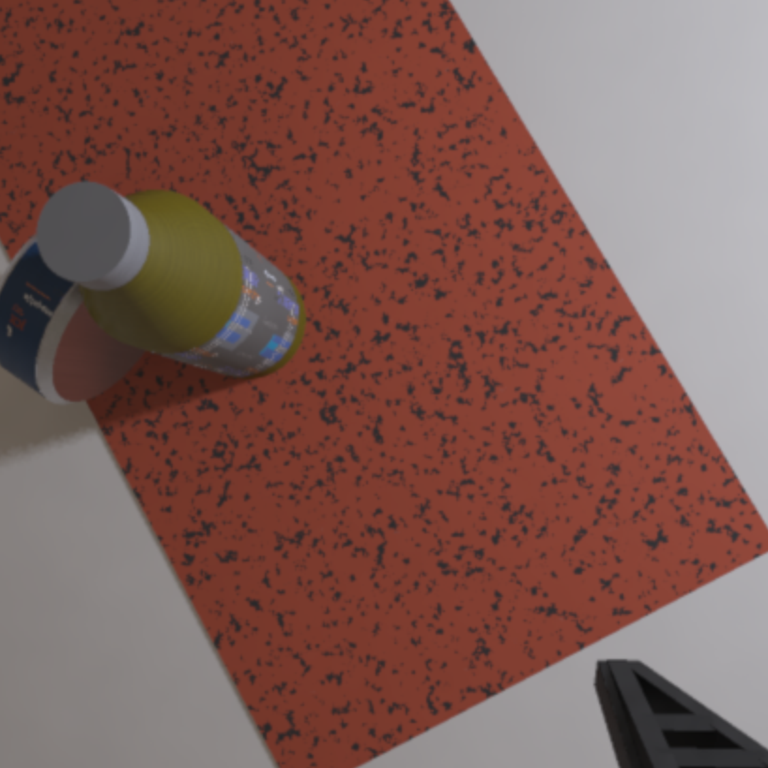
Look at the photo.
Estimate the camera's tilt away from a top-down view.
10 deg
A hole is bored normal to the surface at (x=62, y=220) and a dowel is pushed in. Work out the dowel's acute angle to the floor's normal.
0 deg
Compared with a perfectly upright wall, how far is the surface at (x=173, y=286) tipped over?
25 deg
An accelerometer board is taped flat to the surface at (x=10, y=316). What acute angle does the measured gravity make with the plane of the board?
69 deg
